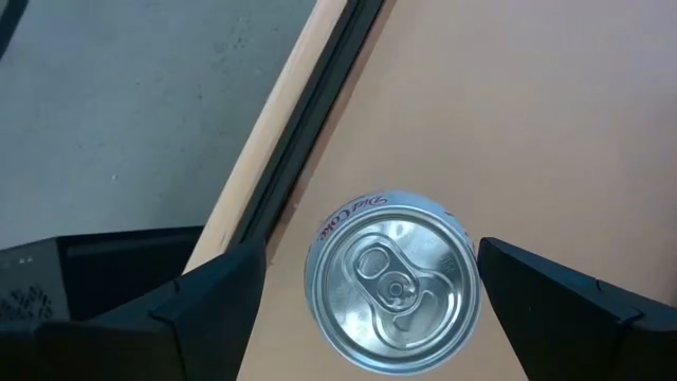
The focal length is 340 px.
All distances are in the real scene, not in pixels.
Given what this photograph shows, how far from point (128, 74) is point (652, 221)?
1299 millimetres

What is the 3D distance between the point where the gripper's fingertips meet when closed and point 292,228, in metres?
0.134

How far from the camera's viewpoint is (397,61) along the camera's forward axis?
0.773 feet

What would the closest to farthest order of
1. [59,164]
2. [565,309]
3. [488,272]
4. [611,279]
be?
1. [565,309]
2. [488,272]
3. [611,279]
4. [59,164]

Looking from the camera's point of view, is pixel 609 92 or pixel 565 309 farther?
pixel 609 92

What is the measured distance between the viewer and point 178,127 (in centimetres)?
104.6

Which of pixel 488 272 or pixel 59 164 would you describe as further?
pixel 59 164

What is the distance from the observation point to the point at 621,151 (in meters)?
0.214

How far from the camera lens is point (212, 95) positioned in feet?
3.431

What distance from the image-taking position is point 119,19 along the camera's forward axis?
1106 millimetres

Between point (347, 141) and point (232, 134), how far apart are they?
2.854 ft

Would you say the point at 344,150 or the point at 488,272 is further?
the point at 344,150

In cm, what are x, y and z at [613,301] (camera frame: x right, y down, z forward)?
(5.2, 2.1, 6.5)

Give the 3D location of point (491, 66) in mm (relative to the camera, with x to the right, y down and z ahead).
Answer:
(100, -85, 227)

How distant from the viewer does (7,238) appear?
41.79 inches

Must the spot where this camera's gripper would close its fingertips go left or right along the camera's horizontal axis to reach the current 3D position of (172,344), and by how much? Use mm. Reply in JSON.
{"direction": "left", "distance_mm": 39}

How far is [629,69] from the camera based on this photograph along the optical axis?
21.6cm

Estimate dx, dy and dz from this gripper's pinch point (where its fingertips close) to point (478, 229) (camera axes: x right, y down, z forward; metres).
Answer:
(0.078, 0.004, 0.111)

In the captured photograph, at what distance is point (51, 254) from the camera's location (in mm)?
522

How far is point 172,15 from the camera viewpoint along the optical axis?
1.092 meters

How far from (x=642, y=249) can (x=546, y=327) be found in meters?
0.191

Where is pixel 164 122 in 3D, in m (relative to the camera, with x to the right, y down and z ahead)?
(-0.550, -0.221, 1.054)

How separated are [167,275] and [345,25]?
22.84 inches

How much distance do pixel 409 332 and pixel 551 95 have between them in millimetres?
200

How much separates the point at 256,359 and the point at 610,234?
0.242 meters

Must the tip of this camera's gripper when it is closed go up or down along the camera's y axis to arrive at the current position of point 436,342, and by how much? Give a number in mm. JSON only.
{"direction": "down", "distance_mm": 23}

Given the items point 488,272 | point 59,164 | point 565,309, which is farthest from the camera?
point 59,164
